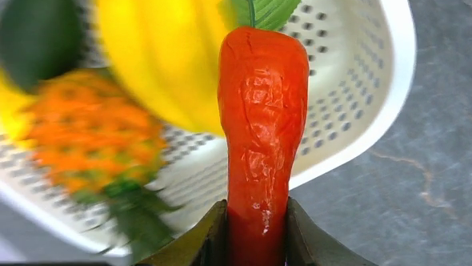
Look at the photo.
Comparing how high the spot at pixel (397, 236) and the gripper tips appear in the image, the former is lower.
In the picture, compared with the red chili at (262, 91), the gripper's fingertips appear lower.
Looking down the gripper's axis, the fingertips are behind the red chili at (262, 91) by 1.6 cm.
